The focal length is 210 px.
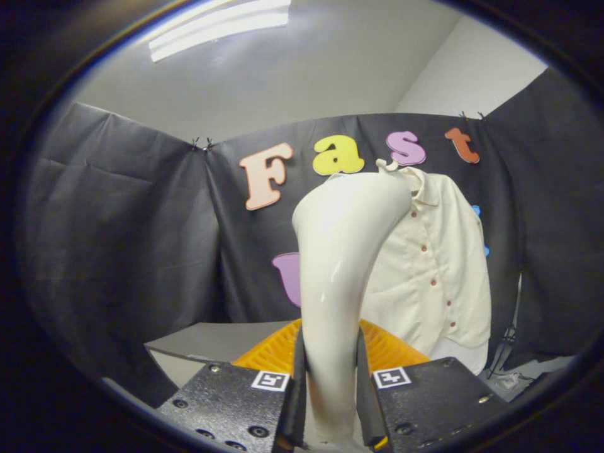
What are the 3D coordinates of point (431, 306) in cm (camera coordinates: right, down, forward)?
(29.0, 21.1, 37.1)

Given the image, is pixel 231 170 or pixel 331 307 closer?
pixel 331 307

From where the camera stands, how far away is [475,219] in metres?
0.422

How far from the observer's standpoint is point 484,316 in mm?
317

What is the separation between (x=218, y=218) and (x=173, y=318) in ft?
1.623

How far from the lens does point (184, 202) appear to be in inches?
30.56

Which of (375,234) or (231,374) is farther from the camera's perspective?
(375,234)

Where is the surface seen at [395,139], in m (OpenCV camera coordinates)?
(0.417, -0.473, 0.812)

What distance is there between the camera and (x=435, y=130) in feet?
2.623

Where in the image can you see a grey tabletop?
[208,343]

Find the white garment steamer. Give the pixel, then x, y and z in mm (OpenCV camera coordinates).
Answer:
(338, 263), at (19, 23, 109)

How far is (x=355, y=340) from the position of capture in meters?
0.099

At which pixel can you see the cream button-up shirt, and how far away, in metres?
(435, 263), 0.399 metres

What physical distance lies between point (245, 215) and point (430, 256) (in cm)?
69.7

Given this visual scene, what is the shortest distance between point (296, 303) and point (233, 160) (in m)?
0.767

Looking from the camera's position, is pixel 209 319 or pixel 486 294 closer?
pixel 486 294

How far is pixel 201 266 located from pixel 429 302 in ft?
2.467

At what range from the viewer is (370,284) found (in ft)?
1.349

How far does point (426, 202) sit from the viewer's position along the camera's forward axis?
1.450ft

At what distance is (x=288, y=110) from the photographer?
1.726 m
